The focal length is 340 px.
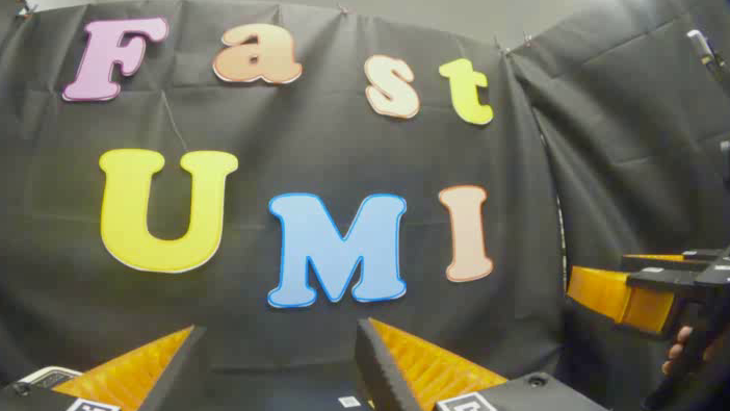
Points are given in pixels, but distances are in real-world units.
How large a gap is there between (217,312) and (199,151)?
382 mm

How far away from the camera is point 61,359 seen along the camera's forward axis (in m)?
0.431

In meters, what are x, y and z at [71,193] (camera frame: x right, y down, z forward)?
(-0.586, -0.016, 0.480)

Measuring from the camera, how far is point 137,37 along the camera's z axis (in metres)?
0.595

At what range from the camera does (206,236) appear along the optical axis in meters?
0.585

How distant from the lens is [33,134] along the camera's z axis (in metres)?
0.442

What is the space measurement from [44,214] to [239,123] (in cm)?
49.5

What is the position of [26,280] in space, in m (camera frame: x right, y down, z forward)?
(-0.665, 0.206, 0.398)

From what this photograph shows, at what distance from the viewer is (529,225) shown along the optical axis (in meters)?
0.825

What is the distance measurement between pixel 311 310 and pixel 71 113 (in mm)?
740

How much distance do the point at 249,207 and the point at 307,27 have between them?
1.793 ft

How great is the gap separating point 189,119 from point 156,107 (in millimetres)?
88

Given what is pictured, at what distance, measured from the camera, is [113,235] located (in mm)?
507

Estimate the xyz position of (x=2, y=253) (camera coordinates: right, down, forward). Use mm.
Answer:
(-727, 146, 372)

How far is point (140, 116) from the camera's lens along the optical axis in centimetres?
58.2

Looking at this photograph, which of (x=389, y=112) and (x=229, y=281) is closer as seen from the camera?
(x=229, y=281)

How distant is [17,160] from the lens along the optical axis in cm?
41.3

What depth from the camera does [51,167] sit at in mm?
463

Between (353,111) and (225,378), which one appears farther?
(353,111)

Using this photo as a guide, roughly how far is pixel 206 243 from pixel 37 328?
1.556 ft
